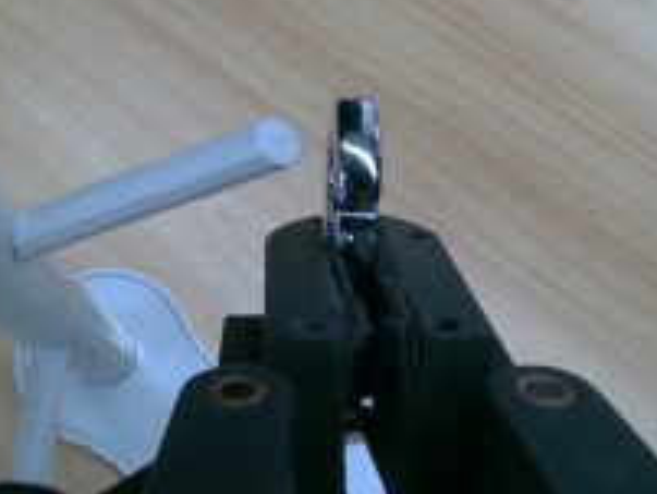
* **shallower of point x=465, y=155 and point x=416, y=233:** Point x=416, y=233
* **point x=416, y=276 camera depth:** 9.2 cm
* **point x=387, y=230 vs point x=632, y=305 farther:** Point x=632, y=305
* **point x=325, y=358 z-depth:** 8.0 cm
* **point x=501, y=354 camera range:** 8.3 cm
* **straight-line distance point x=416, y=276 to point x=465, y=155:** 19.4 cm
